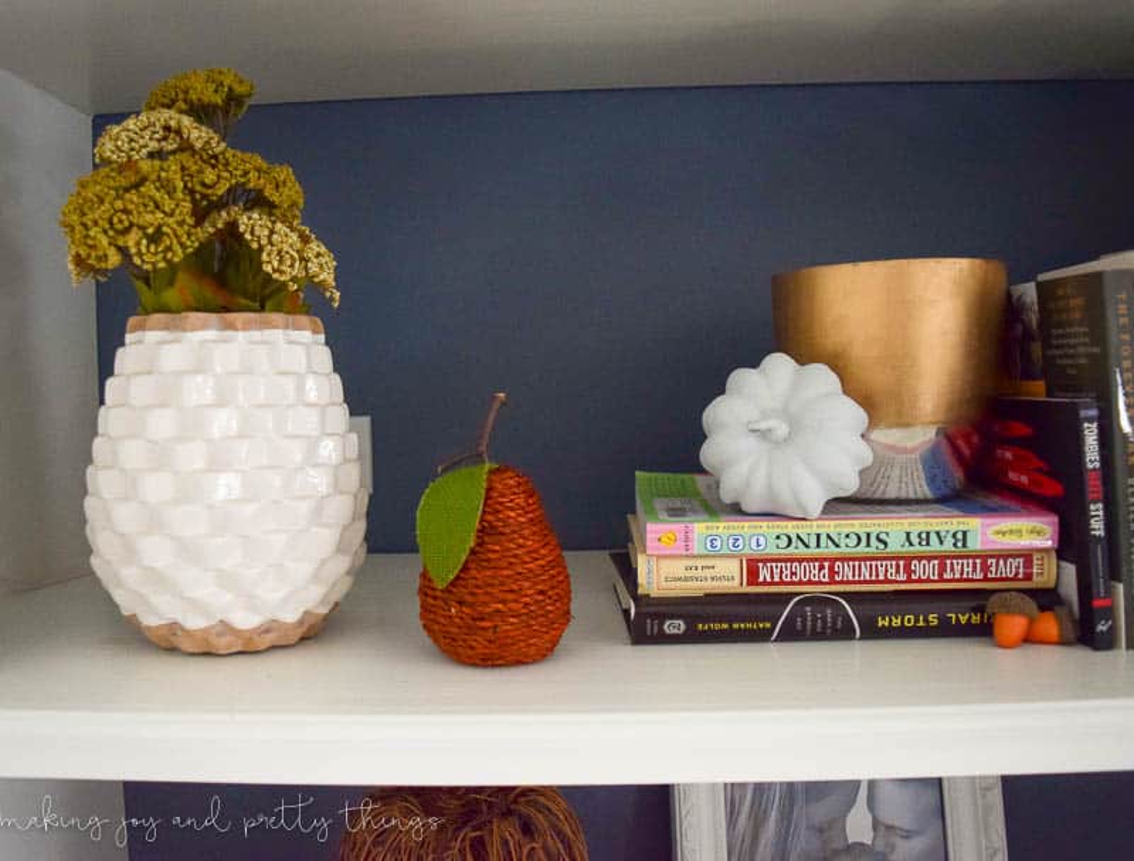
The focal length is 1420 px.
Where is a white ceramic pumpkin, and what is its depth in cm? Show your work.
Pixel: (784, 439)
Opposite edges: (702, 423), (872, 456)
Apparent size = √((872 − 702)² + (456 − 423)²) = 173 px
True size ≈ 9.8 cm
Distance = focal length × true size ÷ apparent size = 1420 × 9.8 ÷ 173 = 80.4 cm
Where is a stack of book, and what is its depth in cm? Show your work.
Pixel: (827, 566)
Opposite edges: (618, 570), (1056, 562)
Apparent size = √((1056 − 618)² + (570 − 562)²) = 438 px
True size ≈ 23.9 cm
Distance = focal length × true size ÷ apparent size = 1420 × 23.9 ÷ 438 = 77.5 cm
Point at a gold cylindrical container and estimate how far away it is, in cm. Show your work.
Pixel: (903, 356)
Opposite edges: (855, 263), (963, 481)
Apparent size = √((963 − 855)² + (481 − 263)²) = 243 px
True size ≈ 14.2 cm
Distance = focal length × true size ÷ apparent size = 1420 × 14.2 ÷ 243 = 83.0 cm
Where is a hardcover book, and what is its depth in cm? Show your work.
Pixel: (803, 616)
Opposite edges: (620, 607), (1058, 603)
Apparent size = √((1058 − 620)² + (607 − 603)²) = 438 px
True size ≈ 23.9 cm
Distance = focal length × true size ÷ apparent size = 1420 × 23.9 ÷ 438 = 77.5 cm
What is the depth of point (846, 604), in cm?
77.7
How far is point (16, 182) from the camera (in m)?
0.923
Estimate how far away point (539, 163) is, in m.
1.030
